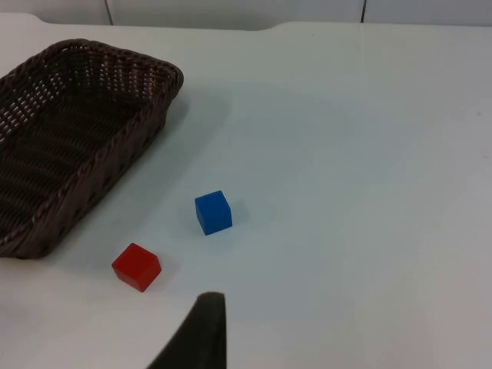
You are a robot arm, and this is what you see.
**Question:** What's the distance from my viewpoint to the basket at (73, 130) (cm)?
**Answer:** Maybe 56.0 centimetres.

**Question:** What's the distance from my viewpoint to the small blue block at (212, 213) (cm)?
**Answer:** Maybe 45.5 centimetres.

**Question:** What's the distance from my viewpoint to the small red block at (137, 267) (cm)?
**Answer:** Maybe 42.2 centimetres.

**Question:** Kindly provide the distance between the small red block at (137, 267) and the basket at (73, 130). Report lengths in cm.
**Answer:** 22.5 centimetres or so.

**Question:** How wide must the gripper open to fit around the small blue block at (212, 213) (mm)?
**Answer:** I'd say 36 millimetres.

